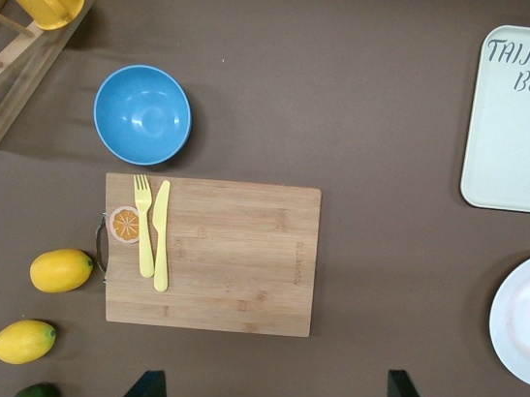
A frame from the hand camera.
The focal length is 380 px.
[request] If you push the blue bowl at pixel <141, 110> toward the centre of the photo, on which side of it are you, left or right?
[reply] Left.
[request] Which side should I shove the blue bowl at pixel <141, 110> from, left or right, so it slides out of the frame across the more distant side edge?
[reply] Left.
